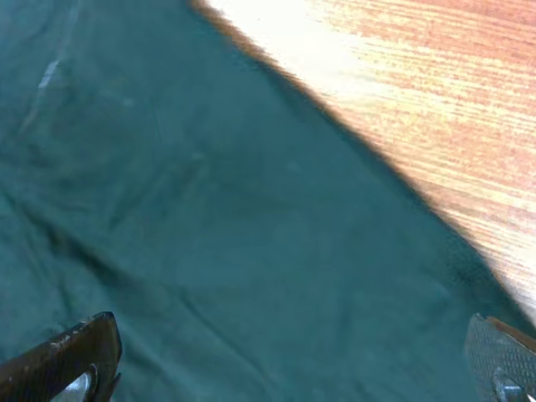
Is the dark fabric @ column 168, row 199 less than 11 cm away from the gripper tips or not? no
